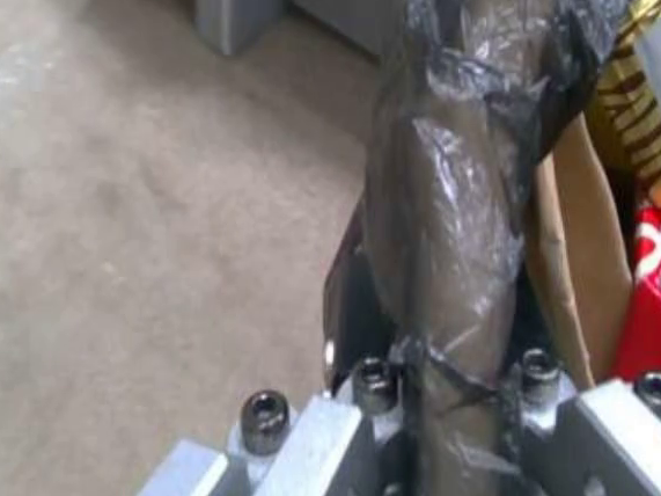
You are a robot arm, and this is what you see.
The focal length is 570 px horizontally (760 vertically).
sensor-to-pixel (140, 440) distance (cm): 43.3
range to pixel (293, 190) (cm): 58.0
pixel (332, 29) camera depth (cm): 74.5
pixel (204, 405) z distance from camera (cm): 45.4
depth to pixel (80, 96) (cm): 58.8
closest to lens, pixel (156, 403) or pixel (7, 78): pixel (156, 403)
